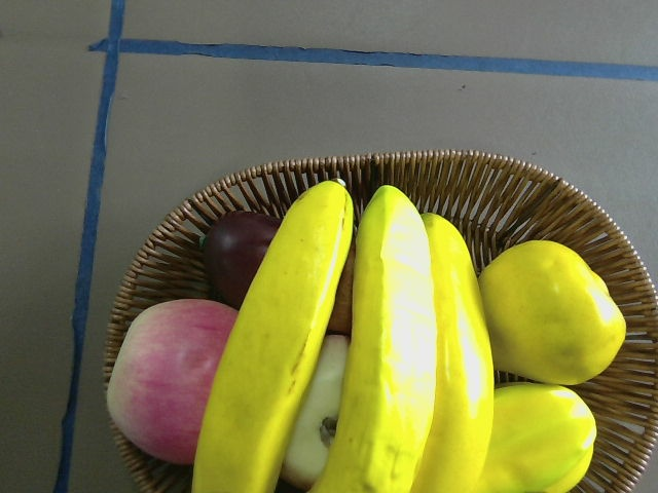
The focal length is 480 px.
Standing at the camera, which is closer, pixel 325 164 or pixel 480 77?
pixel 325 164

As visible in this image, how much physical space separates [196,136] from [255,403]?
7.76 inches

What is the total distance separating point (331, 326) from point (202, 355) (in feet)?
0.208

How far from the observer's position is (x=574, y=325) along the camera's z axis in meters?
0.230

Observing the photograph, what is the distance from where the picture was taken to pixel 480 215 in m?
0.301

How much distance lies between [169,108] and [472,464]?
0.925ft

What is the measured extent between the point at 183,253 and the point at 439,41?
0.722 feet

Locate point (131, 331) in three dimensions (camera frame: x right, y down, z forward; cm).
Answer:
(-9.9, 4.3, 23.6)

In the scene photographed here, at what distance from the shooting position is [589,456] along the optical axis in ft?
0.784

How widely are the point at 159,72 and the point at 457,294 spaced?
0.248m

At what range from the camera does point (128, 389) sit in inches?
8.74

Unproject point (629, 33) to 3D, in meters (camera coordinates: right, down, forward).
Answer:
(0.202, -0.143, 0.320)

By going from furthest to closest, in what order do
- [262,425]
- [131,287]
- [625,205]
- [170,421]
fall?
[625,205] > [131,287] > [170,421] > [262,425]

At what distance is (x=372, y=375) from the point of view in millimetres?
198

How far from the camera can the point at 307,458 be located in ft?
0.722

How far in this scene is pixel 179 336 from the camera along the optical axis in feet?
0.751

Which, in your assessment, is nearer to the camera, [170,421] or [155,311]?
[170,421]

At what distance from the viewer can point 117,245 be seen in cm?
31.9

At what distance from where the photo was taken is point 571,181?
313mm

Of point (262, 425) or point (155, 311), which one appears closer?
point (262, 425)

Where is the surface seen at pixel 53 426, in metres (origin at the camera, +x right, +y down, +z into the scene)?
(-0.181, 0.120, 0.311)

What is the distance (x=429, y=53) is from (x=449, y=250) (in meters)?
0.154

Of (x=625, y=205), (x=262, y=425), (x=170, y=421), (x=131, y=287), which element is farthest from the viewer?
(x=625, y=205)
